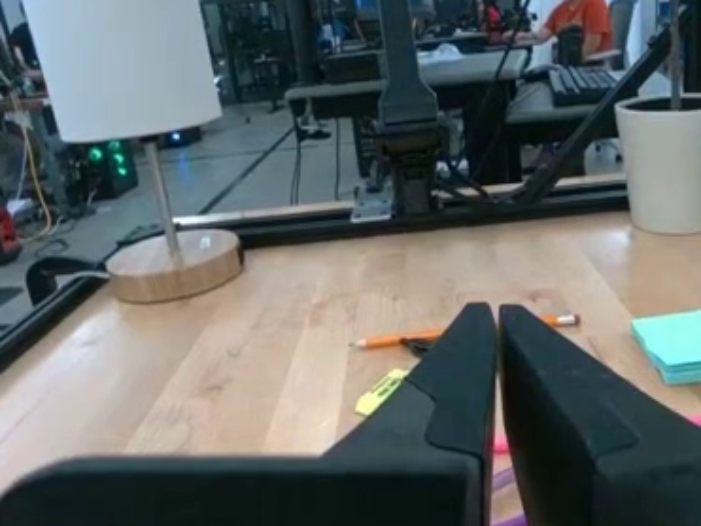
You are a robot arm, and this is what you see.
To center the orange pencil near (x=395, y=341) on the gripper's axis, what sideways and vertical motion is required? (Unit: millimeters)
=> Left by 48mm; down by 201mm
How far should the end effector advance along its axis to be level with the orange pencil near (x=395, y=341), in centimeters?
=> 33.9cm
